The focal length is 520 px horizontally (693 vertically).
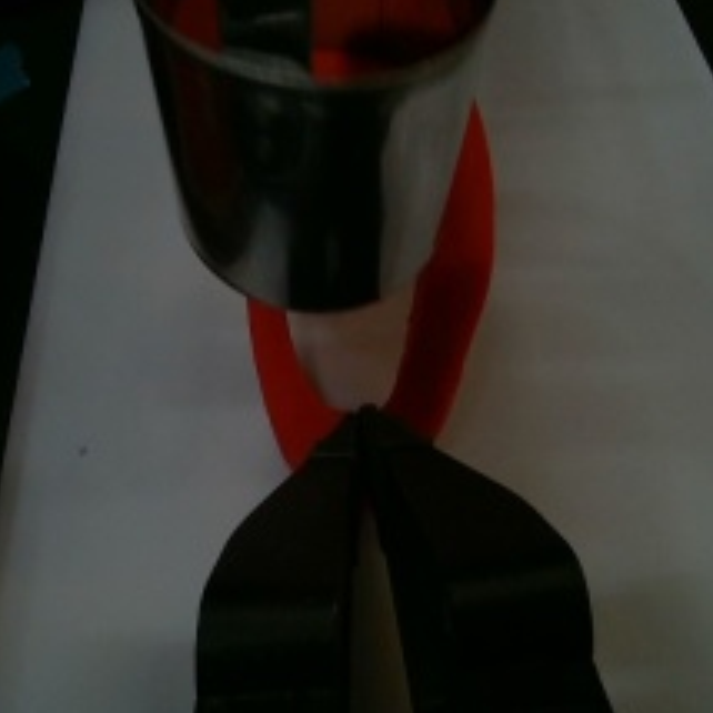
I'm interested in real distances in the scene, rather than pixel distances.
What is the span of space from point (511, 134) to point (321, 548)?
156 mm

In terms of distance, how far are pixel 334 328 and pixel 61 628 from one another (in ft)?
0.310

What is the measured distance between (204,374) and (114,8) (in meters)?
0.137

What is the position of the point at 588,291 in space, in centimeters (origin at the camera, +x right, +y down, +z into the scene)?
(7.6, -1.6, 17.2)

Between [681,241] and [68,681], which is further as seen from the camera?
[681,241]

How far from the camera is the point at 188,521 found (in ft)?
0.456

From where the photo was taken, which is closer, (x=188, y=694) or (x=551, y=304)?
(x=188, y=694)

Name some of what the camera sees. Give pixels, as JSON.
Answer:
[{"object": "red ring", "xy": [468, 261]}, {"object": "cutter", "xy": [301, 111]}]

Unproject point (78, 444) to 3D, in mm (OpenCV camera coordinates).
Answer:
(-78, 19, 145)

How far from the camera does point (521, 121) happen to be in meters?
0.199

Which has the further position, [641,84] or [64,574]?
[641,84]

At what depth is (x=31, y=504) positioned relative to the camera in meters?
0.138

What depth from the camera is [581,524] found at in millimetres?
144

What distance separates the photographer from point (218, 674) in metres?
0.069

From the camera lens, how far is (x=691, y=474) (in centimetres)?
15.0

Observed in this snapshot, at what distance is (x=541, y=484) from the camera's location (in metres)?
0.147

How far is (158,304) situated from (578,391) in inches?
5.16

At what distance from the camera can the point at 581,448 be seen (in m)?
0.152
